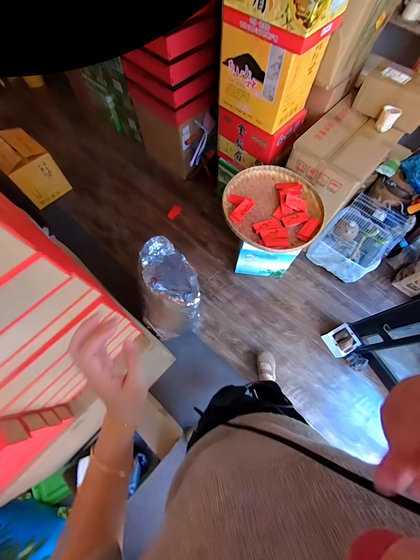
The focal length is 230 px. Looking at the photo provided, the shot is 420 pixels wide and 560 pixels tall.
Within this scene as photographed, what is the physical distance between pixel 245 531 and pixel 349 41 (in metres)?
1.651

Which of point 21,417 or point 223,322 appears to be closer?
point 21,417

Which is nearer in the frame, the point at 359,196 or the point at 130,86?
the point at 359,196

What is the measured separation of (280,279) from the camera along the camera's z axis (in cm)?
151.2

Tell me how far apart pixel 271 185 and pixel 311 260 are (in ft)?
1.964

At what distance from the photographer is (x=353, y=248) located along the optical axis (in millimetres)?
1501

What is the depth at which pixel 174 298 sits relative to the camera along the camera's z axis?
146.6 centimetres

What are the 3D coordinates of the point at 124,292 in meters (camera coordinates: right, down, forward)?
(-0.591, 0.088, 1.607)

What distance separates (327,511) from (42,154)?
83.47 inches

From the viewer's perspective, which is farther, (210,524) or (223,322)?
(223,322)

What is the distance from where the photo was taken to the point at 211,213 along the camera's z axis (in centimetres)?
174.2

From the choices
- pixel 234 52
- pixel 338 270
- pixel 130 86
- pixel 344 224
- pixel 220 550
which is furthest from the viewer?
pixel 130 86

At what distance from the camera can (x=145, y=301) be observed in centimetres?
115.5

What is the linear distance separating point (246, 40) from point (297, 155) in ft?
1.707

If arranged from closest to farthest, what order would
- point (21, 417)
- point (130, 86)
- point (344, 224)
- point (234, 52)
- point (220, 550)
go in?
1. point (220, 550)
2. point (21, 417)
3. point (234, 52)
4. point (344, 224)
5. point (130, 86)

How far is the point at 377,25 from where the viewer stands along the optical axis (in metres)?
1.128

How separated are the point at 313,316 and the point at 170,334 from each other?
2.800 ft

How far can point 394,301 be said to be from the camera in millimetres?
1512

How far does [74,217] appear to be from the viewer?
171.1 cm

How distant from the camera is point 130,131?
2142 mm

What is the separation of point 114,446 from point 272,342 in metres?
1.195

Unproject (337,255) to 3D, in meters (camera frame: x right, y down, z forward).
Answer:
(0.779, -0.148, 1.429)

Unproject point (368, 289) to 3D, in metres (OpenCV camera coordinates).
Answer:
(1.045, 0.065, 1.542)
